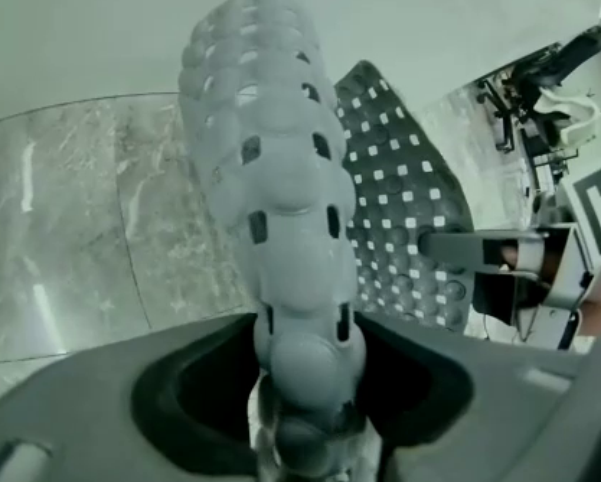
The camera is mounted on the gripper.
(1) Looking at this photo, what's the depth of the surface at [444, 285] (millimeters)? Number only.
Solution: 181
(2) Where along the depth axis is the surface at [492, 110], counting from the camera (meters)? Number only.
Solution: 1.319
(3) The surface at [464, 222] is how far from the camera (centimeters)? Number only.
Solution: 16.3
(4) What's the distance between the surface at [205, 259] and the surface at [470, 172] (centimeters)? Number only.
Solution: 107.3
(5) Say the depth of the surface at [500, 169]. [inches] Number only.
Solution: 46.4
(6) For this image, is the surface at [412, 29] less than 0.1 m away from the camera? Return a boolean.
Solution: false
